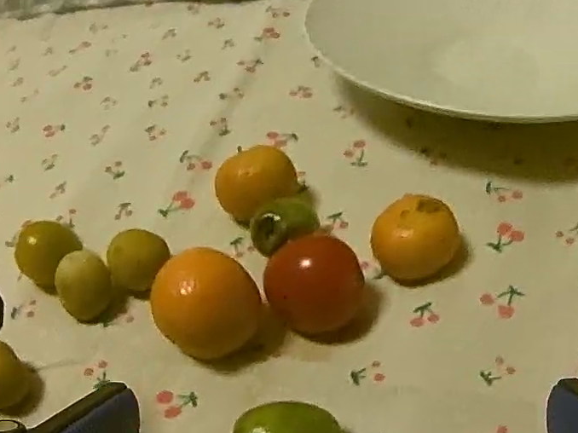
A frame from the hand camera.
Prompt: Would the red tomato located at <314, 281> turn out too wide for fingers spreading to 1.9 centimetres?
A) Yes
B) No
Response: A) Yes

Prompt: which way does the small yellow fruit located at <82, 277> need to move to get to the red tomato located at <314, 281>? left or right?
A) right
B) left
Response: A) right

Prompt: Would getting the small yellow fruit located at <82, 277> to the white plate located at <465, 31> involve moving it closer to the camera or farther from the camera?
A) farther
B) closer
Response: A) farther

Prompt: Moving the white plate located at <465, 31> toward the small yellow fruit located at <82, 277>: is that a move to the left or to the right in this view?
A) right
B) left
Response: B) left

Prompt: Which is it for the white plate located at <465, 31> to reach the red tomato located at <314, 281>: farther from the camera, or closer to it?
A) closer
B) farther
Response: A) closer

